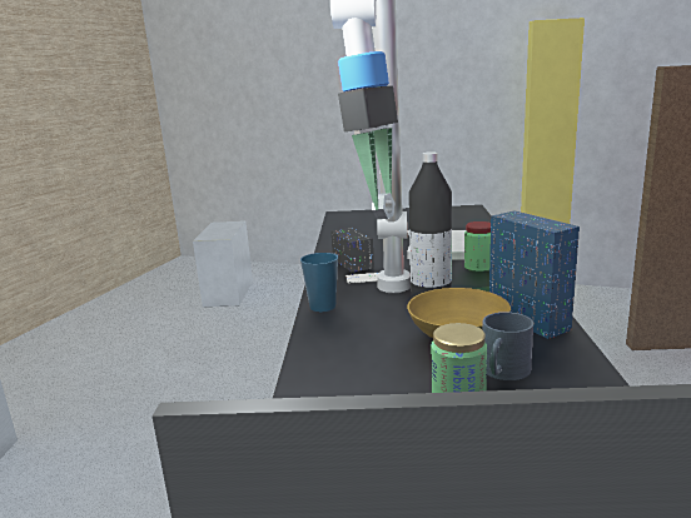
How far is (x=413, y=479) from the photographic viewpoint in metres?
0.48

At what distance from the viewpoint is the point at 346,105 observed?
895 millimetres

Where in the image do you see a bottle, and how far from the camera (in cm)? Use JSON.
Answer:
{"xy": [429, 229], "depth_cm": 119.0}

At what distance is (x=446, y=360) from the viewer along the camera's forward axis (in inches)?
33.08

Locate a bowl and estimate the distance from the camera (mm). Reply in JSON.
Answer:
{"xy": [453, 308], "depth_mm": 1158}

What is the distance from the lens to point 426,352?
1.04 m

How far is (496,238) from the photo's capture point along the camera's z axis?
1126 mm

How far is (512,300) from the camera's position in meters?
1.12

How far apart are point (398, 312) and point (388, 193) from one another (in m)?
0.33

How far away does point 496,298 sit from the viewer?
1117mm

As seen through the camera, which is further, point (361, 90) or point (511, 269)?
point (511, 269)

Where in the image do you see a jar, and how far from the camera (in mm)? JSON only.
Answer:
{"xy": [477, 247], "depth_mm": 1389}

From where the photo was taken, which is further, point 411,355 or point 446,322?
point 446,322

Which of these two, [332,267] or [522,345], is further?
[332,267]

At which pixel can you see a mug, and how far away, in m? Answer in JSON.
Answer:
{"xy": [508, 345], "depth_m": 0.911}

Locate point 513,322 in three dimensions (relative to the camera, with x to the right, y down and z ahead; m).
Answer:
(0.281, 0.105, 0.975)

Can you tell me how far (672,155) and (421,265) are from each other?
181.5cm

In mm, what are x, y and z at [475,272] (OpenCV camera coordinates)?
(313, 32, 1416)

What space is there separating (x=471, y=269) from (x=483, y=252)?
0.05 meters

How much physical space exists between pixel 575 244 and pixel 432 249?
28.5 cm

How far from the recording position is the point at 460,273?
1414 millimetres
